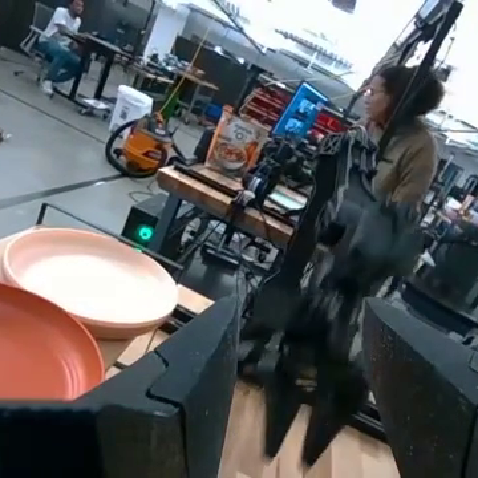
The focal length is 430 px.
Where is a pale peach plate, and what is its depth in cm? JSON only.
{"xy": [73, 266], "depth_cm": 50.9}
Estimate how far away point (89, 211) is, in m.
3.140
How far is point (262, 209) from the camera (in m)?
1.885
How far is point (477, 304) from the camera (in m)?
3.333
